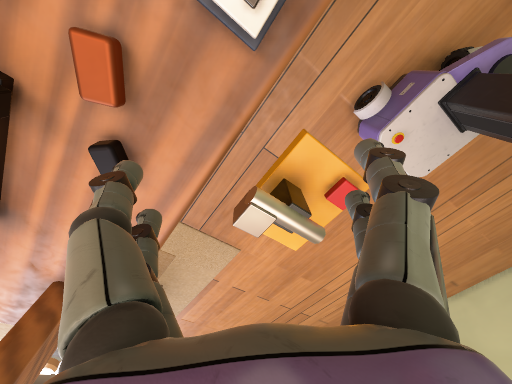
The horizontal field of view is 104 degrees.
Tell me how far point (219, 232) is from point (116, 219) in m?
1.314

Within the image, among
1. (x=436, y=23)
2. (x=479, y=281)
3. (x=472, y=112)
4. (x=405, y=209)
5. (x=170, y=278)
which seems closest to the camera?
(x=405, y=209)

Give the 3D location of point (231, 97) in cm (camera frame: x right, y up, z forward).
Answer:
(-2.7, 10.3, 21.9)

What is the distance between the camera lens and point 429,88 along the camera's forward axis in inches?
27.52

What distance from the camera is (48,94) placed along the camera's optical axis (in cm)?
21.1

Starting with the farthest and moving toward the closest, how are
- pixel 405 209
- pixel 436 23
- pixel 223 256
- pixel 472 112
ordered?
pixel 223 256 > pixel 436 23 > pixel 472 112 > pixel 405 209

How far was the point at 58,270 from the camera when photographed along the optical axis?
355 mm

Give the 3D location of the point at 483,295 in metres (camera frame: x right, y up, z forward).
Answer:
(1.963, -0.893, 1.740)

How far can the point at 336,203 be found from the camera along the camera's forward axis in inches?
10.22

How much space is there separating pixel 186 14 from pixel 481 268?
2587 mm

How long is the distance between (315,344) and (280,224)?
181mm

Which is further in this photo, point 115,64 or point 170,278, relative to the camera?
point 170,278

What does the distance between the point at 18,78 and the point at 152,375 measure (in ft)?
1.034

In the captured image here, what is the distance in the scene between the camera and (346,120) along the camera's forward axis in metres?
0.991

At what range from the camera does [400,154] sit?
3.89 inches

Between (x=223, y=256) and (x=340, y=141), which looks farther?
(x=223, y=256)

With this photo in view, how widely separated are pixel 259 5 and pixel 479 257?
238.9 cm

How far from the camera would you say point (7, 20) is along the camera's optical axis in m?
0.179

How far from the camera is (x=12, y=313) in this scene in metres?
0.419

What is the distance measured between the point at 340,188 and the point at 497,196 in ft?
5.806

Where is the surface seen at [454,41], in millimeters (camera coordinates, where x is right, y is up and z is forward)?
(825, 625, 837)

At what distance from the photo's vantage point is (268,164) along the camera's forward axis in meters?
1.099

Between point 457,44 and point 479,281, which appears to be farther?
point 479,281
